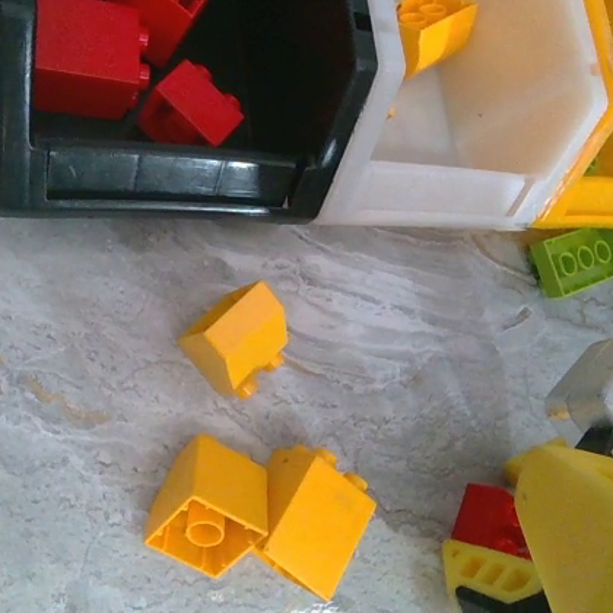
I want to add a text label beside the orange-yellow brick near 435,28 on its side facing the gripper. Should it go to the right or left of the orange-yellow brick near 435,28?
left
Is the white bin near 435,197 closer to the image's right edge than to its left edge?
yes
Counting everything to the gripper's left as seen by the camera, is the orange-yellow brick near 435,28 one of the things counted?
no
